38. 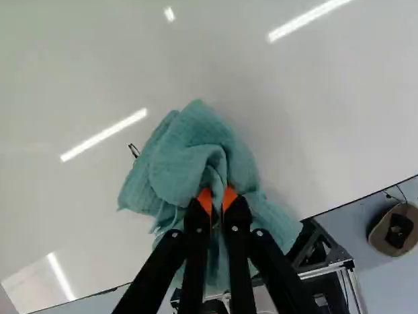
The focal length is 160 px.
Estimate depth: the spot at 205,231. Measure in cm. 12.0 centimetres
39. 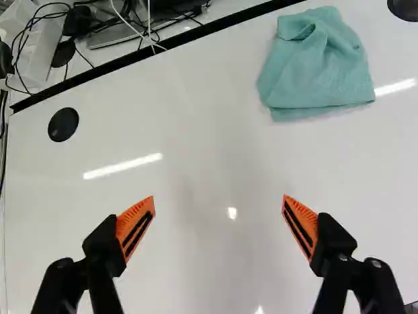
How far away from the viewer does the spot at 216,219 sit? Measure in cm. 28.1 centimetres
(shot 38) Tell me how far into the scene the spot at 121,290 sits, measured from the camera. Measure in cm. 127.1 centimetres
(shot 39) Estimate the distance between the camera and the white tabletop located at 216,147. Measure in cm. 31.5 centimetres
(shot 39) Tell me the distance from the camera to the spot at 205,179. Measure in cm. 30.3 centimetres
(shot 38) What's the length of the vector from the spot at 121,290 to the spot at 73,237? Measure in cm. 146.7 centimetres
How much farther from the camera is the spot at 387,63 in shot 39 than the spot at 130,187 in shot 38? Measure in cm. 10.0 centimetres
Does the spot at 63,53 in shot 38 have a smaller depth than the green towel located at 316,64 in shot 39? yes
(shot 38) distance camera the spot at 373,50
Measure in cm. 16.2 centimetres
